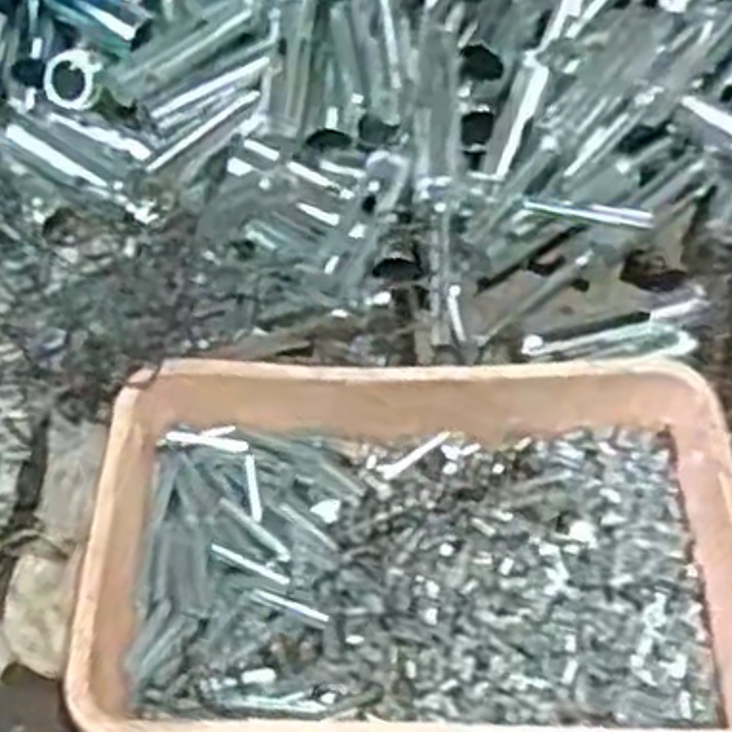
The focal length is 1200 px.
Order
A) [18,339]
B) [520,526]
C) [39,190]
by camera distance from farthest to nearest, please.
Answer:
[39,190], [18,339], [520,526]

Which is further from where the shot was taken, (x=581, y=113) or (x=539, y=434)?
(x=581, y=113)

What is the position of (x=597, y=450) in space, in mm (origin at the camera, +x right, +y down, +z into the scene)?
(80, 29, 423)

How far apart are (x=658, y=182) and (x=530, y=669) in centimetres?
22.5

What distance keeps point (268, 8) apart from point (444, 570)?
264 millimetres

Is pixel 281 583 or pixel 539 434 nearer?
pixel 281 583

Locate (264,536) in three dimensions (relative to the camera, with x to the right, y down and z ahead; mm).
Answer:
(-34, 57, 400)

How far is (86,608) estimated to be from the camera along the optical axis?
35.1 cm

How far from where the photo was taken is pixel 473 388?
0.408m

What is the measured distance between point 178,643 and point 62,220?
0.197 m

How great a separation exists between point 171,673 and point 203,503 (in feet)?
0.204

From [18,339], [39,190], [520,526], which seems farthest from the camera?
[39,190]

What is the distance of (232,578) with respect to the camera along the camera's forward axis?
38.9cm

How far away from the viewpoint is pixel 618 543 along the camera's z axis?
1.298ft

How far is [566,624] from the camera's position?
381mm

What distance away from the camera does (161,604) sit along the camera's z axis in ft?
1.242

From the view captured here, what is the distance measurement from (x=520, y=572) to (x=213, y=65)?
0.260 metres

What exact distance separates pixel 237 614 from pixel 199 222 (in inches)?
6.43

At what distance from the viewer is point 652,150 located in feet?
1.654

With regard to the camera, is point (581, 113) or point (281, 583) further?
point (581, 113)

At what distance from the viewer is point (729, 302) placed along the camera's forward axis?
0.462 m

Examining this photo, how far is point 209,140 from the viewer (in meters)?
0.504

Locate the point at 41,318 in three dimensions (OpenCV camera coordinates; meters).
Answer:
(-0.123, -0.018, 0.451)
